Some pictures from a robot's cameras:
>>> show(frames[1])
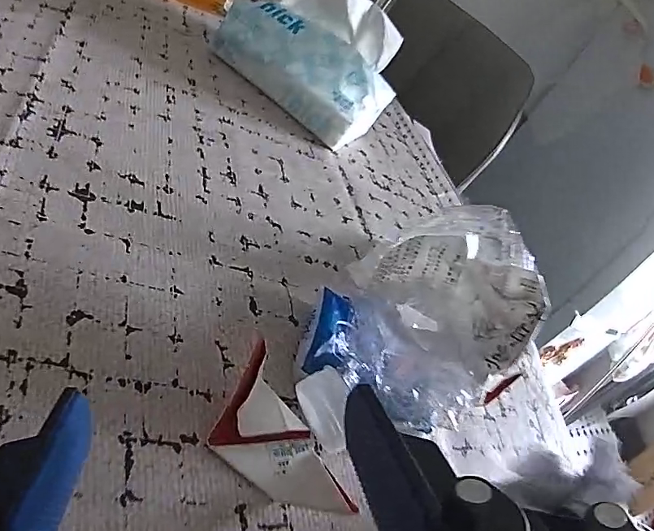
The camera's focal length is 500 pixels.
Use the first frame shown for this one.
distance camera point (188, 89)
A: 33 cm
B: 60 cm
A
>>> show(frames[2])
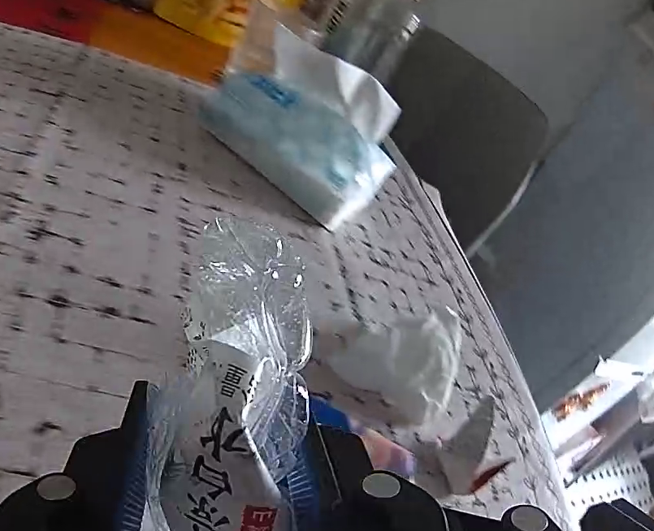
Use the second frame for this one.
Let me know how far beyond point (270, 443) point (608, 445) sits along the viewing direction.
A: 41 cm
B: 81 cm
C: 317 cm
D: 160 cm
D
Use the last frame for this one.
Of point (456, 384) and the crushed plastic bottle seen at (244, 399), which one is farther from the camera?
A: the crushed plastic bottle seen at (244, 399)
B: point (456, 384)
B
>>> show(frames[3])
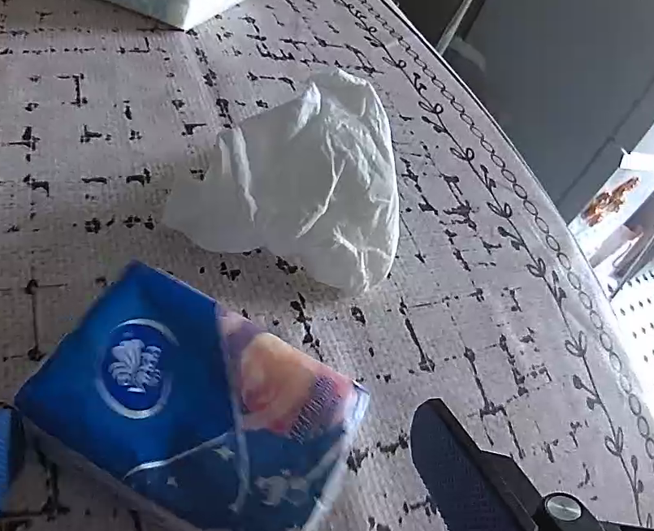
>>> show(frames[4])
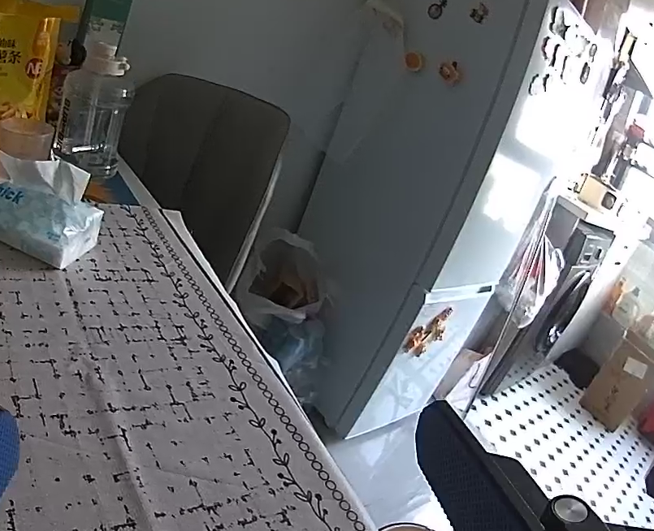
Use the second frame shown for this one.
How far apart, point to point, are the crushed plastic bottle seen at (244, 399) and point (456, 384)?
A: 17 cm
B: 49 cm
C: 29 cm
C
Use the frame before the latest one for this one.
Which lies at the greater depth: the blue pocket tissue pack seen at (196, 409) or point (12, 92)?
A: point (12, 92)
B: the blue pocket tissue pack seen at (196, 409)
A
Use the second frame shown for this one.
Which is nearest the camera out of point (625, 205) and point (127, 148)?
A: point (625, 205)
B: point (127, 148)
B
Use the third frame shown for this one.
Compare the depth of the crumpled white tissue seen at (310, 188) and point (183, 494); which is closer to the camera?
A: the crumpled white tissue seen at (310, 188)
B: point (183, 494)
B
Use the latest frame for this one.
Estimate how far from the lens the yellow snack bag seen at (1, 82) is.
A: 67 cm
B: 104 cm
A
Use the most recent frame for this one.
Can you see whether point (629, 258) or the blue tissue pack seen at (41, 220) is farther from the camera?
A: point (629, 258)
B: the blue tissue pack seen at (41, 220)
A
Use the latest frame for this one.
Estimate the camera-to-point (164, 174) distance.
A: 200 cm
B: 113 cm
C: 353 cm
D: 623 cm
B
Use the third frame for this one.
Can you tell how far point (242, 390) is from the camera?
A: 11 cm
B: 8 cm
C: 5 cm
A
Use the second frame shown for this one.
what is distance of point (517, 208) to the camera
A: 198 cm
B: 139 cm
B
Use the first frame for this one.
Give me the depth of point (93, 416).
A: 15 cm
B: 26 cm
A
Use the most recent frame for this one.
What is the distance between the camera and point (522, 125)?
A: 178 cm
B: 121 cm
B
